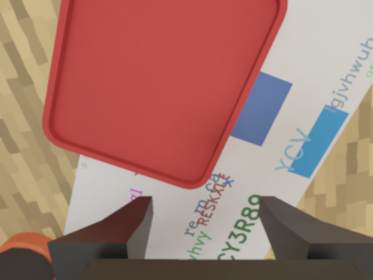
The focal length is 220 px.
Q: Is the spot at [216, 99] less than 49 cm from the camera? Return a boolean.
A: true
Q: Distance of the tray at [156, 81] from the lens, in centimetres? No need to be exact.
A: It's about 23 cm away.
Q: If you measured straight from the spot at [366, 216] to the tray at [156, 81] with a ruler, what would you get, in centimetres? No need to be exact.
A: Around 32 cm, point to point.
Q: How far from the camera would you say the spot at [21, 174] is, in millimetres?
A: About 278 mm.
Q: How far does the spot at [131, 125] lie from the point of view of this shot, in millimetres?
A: Looks like 251 mm.
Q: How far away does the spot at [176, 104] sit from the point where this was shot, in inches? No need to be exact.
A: It's about 10 in away.
